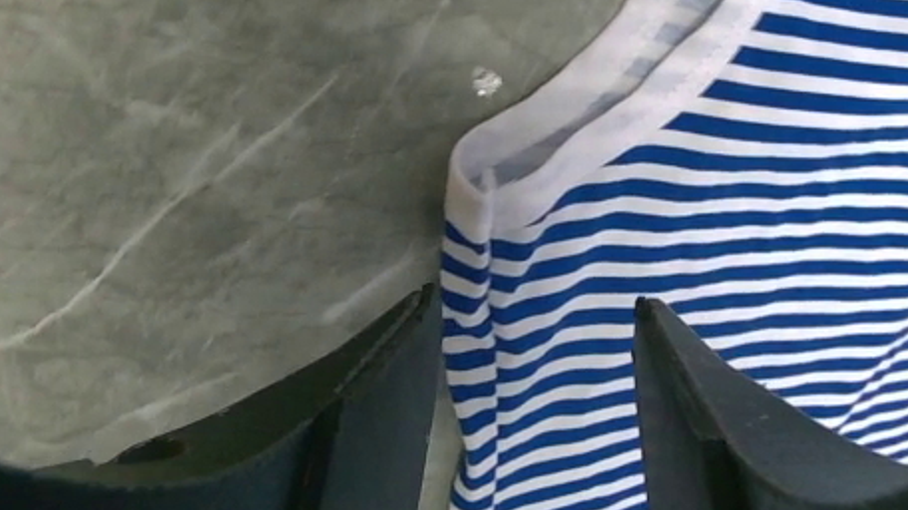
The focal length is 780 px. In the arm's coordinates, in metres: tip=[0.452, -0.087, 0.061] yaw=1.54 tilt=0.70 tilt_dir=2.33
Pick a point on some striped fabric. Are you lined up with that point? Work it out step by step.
Striped fabric: pixel (903, 172)
Going straight down, the gripper lands at: (449, 230)
Error right in the image: about 0.161 m
Error up in the image: about -0.013 m, after correcting for the viewing angle (in raw pixels, the point is above the landing spot)
Image right, in the arm's axes = (cos(yaw), sin(yaw)) = (cos(1.54), sin(1.54)) = (0.031, 1.000)
Image up, in the arm's axes = (-sin(yaw), cos(yaw)) = (-1.000, 0.031)
Move = error right * image right + error up * image up = 0.161 * (0.031, 1.000) + (-0.013) * (-1.000, 0.031) = (0.018, 0.161) m
New position = tip + move = (0.452, -0.087) + (0.018, 0.161) = (0.470, 0.074) m
Length of the move = sqrt(0.018^2 + 0.161^2) = 0.162 m
Lined up (within 0.02 m)? 0.162 >= 0.02, so no
